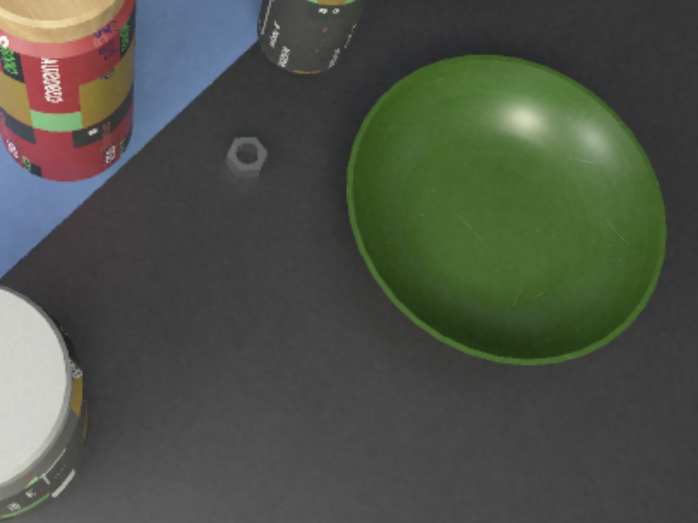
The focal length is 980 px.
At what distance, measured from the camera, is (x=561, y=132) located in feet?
1.83

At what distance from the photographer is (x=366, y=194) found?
51.5 centimetres

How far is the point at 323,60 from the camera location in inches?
21.17

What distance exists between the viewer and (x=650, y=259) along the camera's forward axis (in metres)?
0.53

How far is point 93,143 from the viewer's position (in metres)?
0.46

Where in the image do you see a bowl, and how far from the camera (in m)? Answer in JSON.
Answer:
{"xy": [506, 210], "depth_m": 0.551}

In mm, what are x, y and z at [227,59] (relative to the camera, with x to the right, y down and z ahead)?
(-69, -114, 545)

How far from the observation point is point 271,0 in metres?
0.51

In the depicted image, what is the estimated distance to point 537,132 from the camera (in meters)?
0.56

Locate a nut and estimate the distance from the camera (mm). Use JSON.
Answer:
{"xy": [246, 146], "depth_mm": 527}

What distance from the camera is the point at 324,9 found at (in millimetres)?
487

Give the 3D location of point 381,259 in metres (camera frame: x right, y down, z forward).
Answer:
(0.016, -0.001, 0.506)
